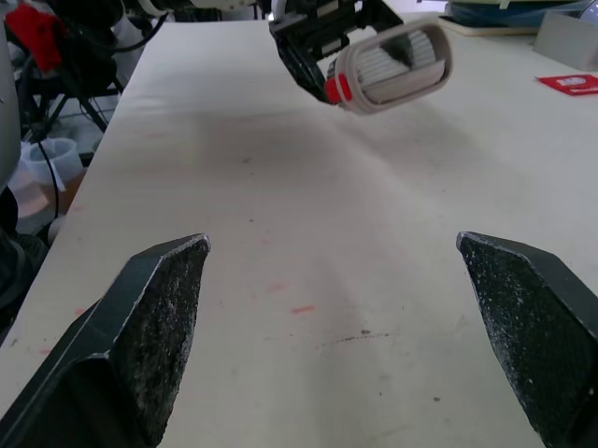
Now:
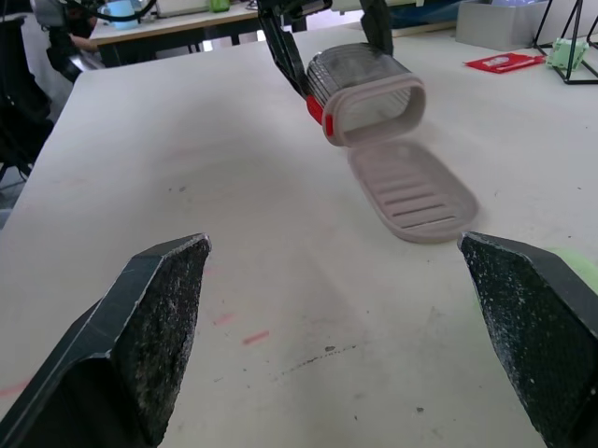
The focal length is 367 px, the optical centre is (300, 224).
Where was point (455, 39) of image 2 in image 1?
[533, 49]
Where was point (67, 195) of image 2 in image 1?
[141, 147]
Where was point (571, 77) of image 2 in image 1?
out of view
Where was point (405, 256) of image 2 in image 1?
[444, 264]
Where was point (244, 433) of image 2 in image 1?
[286, 386]
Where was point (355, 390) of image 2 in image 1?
[383, 371]
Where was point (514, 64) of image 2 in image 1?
[590, 88]
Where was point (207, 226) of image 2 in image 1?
[267, 201]
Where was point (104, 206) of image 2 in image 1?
[174, 164]
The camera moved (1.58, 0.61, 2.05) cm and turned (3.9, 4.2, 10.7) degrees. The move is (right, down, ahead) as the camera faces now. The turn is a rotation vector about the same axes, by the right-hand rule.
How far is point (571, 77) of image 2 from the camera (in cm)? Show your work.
Same point in image 1: out of view, so can't triangulate
Depth ≈ 37.8 cm
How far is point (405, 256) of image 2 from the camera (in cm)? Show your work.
Same point in image 1: (444, 264)
Lens distortion: small
Corrected for the turn = (444, 264) rotated by (-3.9, -4.2, -10.7) degrees = (422, 263)
Parallax in x = 422 - 405 = 17 px
Pixels from centre = 422 - 300 = 122 px
Depth = (focal length · move right - pixels from centre · move ahead) / parallax = (367 · 1.58 - 122 · 2.05) / 17 = (579.86 - 250.1) / 17 = 329.76 / 17 = 19.4 cm
